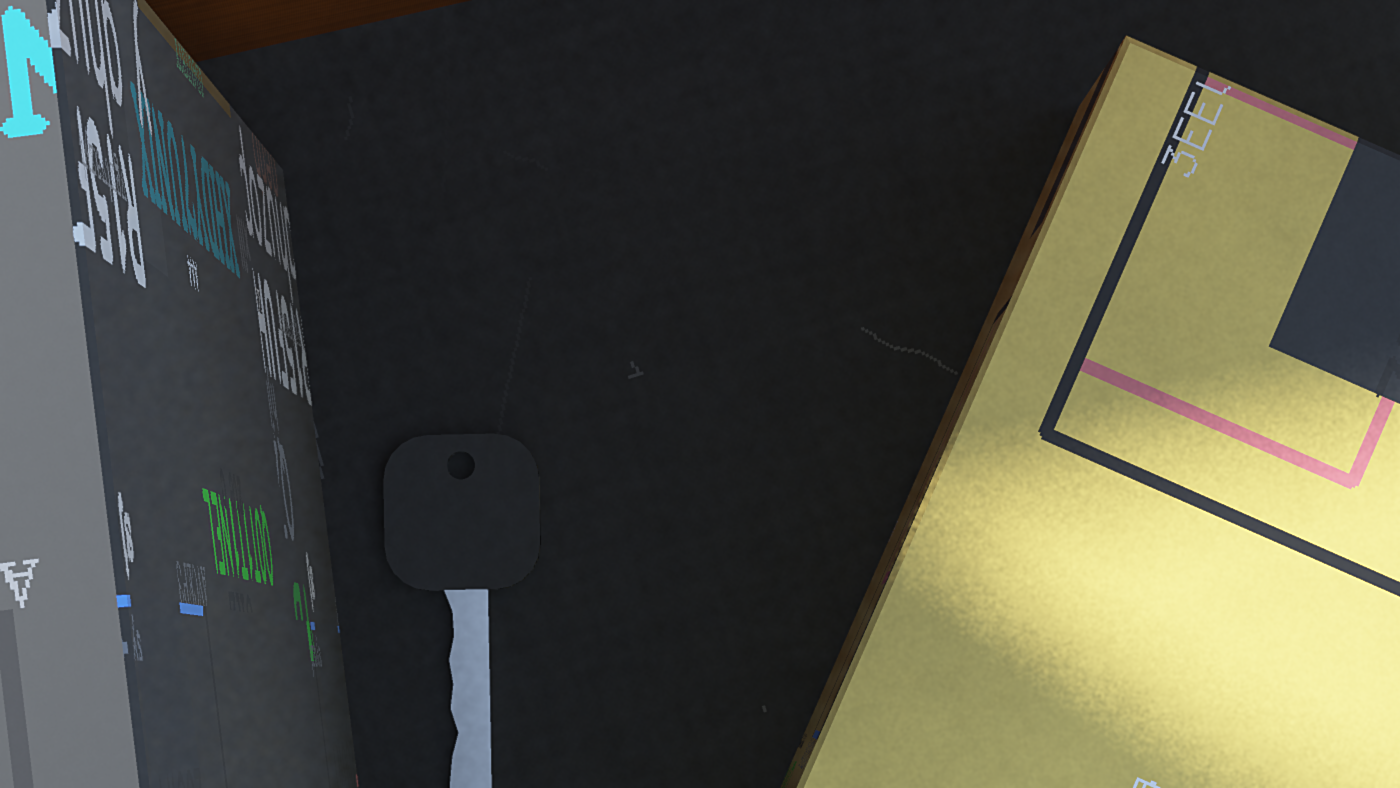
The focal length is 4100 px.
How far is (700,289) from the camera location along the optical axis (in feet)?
1.923

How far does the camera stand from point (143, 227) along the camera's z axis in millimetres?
413

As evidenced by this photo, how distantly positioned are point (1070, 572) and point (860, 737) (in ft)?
0.110

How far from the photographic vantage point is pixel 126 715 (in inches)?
14.33

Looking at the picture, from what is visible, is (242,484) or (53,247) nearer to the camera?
(53,247)

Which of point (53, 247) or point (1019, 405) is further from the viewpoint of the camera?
point (1019, 405)

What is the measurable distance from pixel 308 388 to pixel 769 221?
0.229 feet

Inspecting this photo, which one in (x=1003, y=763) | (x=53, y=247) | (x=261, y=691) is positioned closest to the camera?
(x=53, y=247)

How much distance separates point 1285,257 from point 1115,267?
0.071 ft

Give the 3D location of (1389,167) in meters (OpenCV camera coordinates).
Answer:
(0.088, -0.029, 0.521)

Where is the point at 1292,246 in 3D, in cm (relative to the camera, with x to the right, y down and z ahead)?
(7.5, -1.9, 52.0)

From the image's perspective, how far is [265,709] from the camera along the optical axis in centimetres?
47.0

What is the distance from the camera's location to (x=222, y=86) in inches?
23.15

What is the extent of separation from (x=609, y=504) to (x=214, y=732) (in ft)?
0.561

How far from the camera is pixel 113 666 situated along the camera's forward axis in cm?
36.4

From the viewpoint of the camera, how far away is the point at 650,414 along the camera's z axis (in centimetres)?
58.5

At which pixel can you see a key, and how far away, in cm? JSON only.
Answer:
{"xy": [464, 558], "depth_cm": 58.0}

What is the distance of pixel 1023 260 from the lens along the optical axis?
536 millimetres
